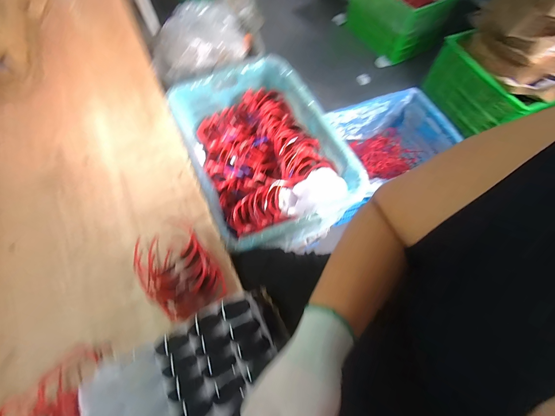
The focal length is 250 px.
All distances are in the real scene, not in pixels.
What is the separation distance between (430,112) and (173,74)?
1.498 metres

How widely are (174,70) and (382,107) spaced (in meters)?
1.258

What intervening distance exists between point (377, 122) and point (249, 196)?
0.968m

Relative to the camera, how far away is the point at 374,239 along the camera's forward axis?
0.310 m

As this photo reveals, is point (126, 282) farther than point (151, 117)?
No

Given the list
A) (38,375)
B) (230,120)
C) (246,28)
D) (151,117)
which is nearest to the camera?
(38,375)

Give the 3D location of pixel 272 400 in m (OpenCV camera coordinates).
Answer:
(-0.004, 0.153, 0.199)

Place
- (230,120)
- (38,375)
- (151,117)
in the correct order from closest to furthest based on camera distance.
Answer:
(38,375)
(151,117)
(230,120)

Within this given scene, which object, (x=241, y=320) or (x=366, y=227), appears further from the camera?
(x=241, y=320)

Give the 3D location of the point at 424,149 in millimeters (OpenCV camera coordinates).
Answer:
(847, -337, 1451)

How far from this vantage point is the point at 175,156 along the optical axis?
2.461 ft

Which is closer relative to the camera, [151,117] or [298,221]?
[298,221]

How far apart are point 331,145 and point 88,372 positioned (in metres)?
0.822

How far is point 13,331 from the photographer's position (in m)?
0.548

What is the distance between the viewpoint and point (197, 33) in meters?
1.570

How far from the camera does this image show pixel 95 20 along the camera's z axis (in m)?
1.026

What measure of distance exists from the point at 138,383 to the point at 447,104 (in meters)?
2.124

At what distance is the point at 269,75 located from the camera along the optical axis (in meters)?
0.982

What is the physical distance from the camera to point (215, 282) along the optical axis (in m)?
0.546

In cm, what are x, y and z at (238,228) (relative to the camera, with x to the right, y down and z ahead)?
(-11.4, 6.0, 73.6)

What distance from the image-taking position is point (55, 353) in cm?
51.2

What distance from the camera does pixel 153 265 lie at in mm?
581

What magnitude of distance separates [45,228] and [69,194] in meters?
0.099
